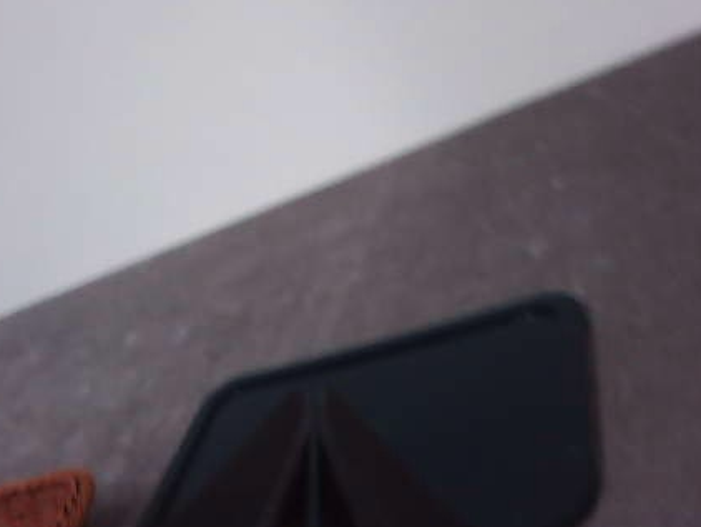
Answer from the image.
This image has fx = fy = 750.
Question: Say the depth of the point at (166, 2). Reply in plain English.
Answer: Around 30.3 inches.

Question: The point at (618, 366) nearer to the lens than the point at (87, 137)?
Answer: Yes.

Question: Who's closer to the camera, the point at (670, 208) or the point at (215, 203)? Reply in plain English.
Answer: Pretty sure it's the point at (670, 208).

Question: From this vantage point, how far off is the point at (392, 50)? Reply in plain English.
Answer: About 29.7 inches.

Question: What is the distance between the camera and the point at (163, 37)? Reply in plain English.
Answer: It's about 31.1 inches away.

